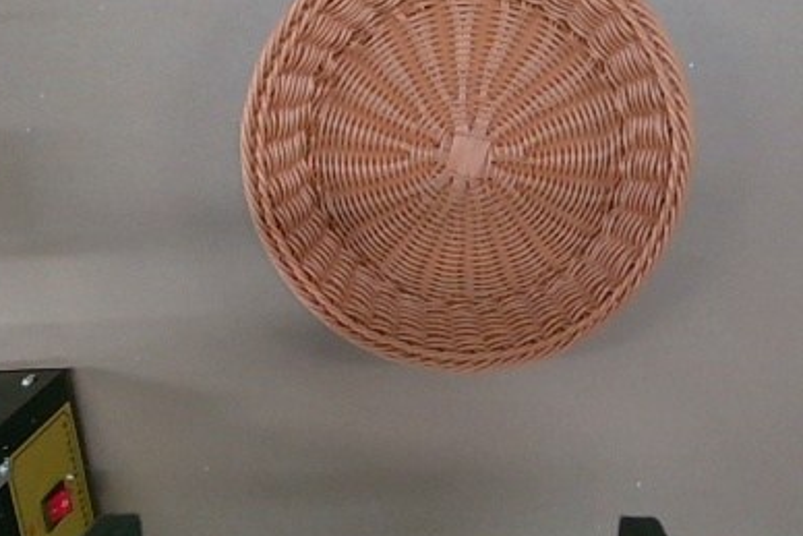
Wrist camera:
How far is it from the fingertips to the basket @ (470, 127)?
42.0 cm

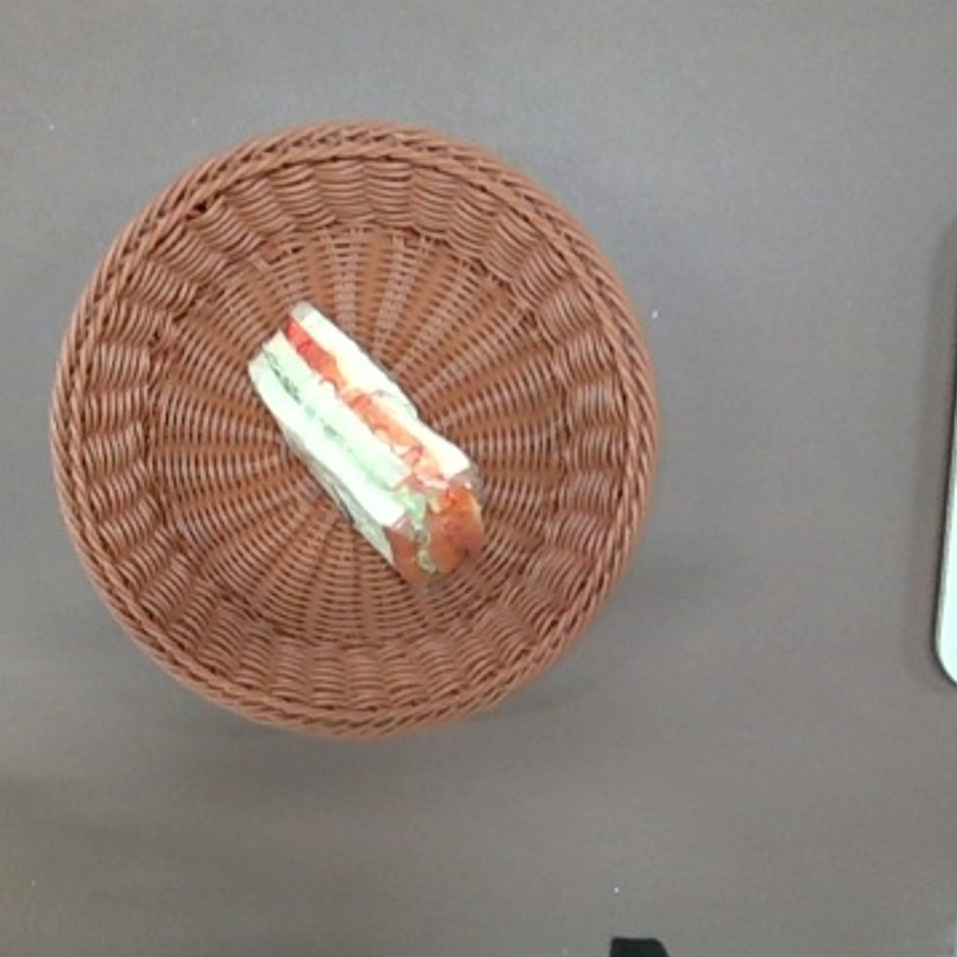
How far is it from the fingertips to the basket @ (453, 271)?
42.7 cm

